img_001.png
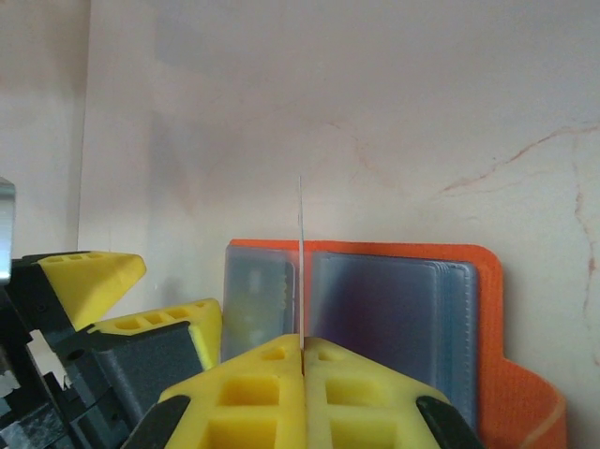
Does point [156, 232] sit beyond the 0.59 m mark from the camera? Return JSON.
{"answer": false}

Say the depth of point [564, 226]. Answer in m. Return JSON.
{"answer_m": 0.094}

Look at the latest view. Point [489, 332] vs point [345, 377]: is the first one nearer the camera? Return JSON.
{"answer": false}

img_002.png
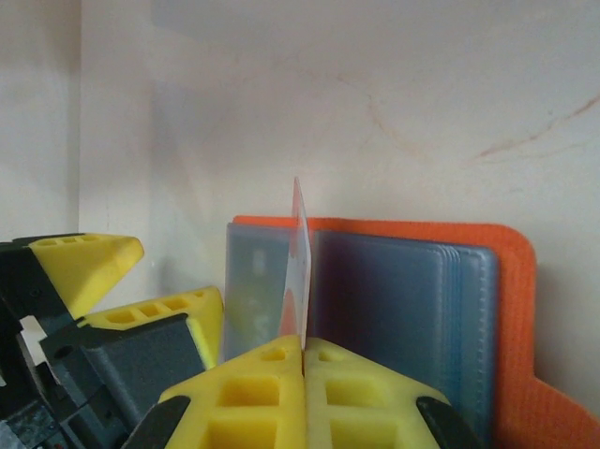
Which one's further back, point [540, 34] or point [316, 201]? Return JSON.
{"answer": "point [316, 201]"}

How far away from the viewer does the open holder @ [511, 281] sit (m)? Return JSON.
{"answer_m": 0.080}

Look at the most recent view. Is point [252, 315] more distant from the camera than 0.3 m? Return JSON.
{"answer": false}

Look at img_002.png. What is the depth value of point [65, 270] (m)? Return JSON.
{"answer_m": 0.224}

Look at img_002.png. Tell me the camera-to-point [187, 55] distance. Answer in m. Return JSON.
{"answer_m": 0.247}

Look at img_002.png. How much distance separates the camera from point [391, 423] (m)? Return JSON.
{"answer_m": 0.058}

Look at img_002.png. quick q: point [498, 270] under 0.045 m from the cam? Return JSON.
{"answer": false}

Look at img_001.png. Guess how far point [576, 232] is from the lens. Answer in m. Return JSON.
{"answer_m": 0.092}

